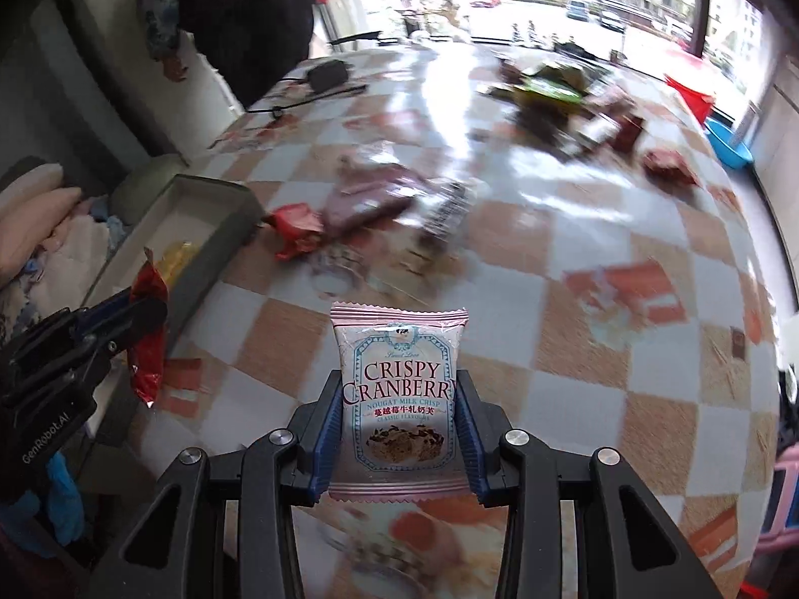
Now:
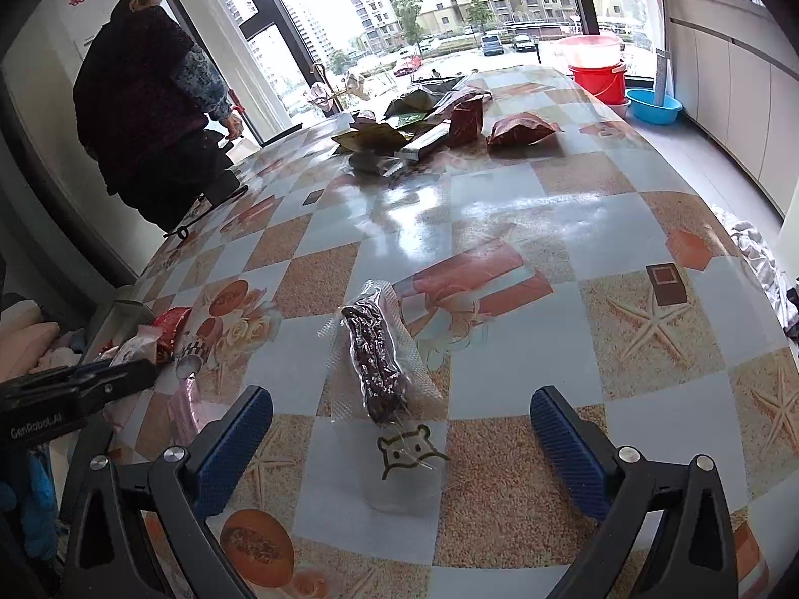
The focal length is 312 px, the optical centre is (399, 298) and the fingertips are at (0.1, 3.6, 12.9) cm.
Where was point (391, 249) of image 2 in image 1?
[582, 232]
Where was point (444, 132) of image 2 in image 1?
[613, 135]
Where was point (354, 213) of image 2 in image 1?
[534, 175]
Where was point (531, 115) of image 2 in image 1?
[680, 156]
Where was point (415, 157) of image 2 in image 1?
[590, 146]
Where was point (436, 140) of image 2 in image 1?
[606, 138]
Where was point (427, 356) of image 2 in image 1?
[615, 339]
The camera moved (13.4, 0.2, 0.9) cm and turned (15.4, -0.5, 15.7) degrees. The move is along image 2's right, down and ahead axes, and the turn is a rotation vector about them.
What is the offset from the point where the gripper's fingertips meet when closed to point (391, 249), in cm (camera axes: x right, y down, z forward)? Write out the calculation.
Match in image 1: (582, 232)
Lens distortion: too large to triangulate
Depth ≈ 20.2 cm
Right of the camera = (x - centre x) · depth / focal length = (391 - 399) · 20.2 / 312 = -0.5 cm
Down from the camera = (y - centre y) · depth / focal length = (249 - 298) · 20.2 / 312 = -3.2 cm
Offset = (right, down, depth) - fingertips = (-0.5, -3.2, 20.2) - (0.1, 3.6, 12.9) = (-0.6, -6.8, 7.3) cm
Between the fingers? no
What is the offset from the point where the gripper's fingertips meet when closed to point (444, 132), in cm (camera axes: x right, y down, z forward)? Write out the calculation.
Match in image 1: (613, 135)
Lens distortion: too large to triangulate
Depth ≈ 27.7 cm
Right of the camera ≈ 4.5 cm
Down from the camera ≈ -16.5 cm
Offset = (right, down, depth) - fingertips = (4.5, -16.5, 27.7) - (0.1, 3.6, 12.9) = (4.4, -20.1, 14.8) cm
Between the fingers? no
